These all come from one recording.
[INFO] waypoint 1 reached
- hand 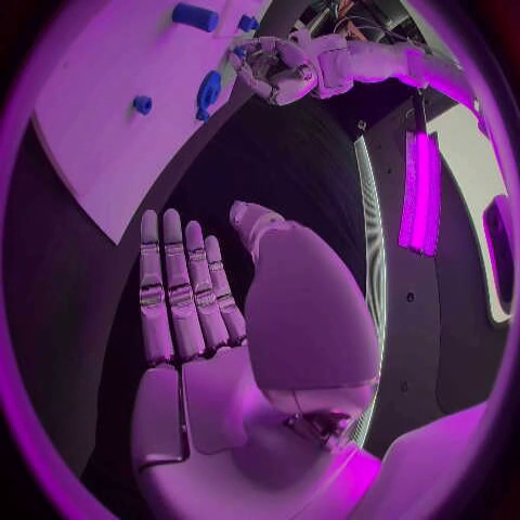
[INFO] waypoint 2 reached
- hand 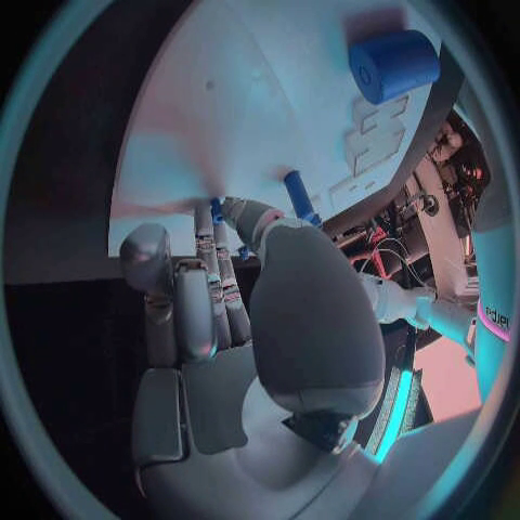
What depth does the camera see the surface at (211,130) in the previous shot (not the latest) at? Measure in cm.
34.9
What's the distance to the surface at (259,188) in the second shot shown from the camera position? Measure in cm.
14.4
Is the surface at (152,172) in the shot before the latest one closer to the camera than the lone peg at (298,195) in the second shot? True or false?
false
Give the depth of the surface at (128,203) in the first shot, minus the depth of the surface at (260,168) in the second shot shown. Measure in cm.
2.9
